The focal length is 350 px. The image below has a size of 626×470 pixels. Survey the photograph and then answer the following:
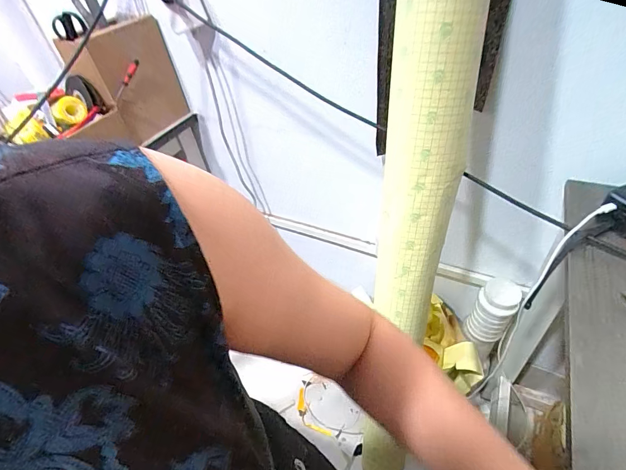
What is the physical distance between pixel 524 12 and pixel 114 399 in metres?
0.60

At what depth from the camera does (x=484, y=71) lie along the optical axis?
1.790ft

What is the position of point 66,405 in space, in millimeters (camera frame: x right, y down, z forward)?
(-98, 68, 140)

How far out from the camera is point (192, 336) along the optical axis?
0.18 meters

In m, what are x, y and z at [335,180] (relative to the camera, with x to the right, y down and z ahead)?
(0.055, -0.138, 0.891)

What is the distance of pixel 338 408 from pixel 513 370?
483 millimetres

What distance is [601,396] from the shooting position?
0.35m

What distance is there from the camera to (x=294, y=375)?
1122 millimetres

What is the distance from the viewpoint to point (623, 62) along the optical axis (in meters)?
0.48

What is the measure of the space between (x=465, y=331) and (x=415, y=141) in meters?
0.62

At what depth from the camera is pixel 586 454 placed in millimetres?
317

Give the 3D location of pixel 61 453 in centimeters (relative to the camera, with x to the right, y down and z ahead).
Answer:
(-9.8, 8.5, 13.8)

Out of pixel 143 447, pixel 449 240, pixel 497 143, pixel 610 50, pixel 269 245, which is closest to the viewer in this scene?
pixel 143 447

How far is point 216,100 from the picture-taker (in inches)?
33.97

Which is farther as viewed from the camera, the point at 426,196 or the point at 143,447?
the point at 426,196

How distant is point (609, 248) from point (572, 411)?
252mm

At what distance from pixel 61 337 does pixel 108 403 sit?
36 millimetres

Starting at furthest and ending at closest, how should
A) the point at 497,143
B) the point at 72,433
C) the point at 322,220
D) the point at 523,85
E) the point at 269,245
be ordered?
the point at 322,220 > the point at 497,143 > the point at 523,85 > the point at 269,245 > the point at 72,433

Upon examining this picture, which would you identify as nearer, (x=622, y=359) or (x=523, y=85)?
(x=622, y=359)

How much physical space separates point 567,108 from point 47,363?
0.69 meters

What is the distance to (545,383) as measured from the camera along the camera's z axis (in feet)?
3.21

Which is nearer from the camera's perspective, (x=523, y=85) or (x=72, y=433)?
(x=72, y=433)

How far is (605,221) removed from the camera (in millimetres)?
488
